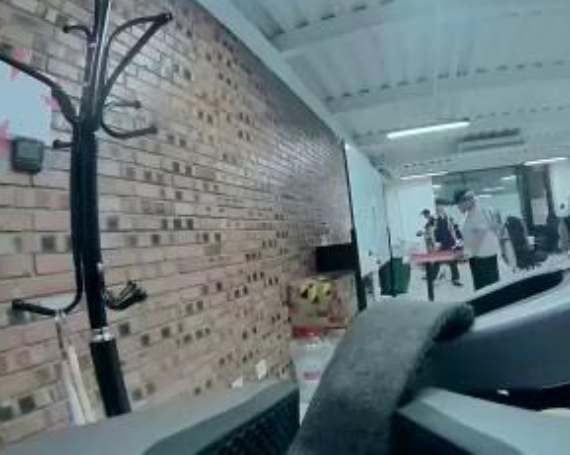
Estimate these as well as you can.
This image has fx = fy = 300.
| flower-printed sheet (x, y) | not in frame |
| can see the strap | Y |
